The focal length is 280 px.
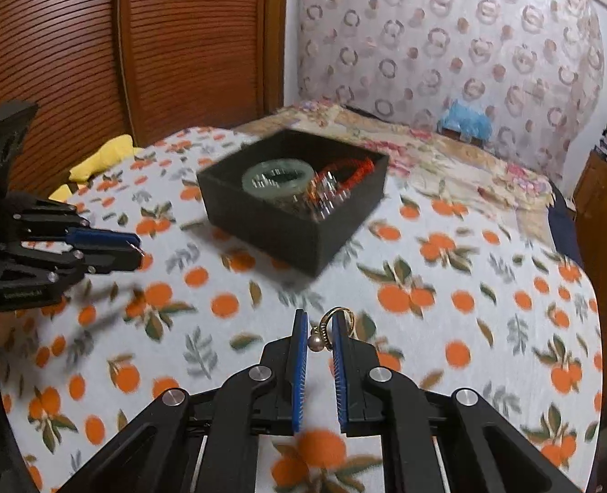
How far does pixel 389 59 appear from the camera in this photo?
160.5 centimetres

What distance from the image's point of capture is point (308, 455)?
12.2cm

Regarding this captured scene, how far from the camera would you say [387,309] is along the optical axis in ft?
0.630

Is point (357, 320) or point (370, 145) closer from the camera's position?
point (357, 320)

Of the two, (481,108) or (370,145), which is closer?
(370,145)

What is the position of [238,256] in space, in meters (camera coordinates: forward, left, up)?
(0.232, 0.055, -0.008)

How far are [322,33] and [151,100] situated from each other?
5.240 ft

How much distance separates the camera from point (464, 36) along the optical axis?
4.002 ft

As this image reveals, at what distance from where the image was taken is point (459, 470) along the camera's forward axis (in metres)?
0.044

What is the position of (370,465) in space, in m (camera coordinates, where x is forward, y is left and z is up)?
(0.115, -0.035, -0.120)

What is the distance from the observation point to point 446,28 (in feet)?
4.098

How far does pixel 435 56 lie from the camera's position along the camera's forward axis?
1425 mm

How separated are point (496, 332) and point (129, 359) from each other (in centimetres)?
27.2

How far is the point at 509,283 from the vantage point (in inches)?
7.95

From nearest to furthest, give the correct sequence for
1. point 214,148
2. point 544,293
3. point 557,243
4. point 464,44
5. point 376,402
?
1. point 376,402
2. point 544,293
3. point 214,148
4. point 557,243
5. point 464,44

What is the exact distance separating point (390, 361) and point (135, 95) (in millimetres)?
1027

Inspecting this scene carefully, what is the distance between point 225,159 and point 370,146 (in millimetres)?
981

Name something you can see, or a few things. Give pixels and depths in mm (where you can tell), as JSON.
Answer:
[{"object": "wooden slatted door", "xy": [117, 36]}, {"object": "patterned curtain", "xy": [435, 49], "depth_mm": 1395}, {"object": "pearl", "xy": [327, 328]}]
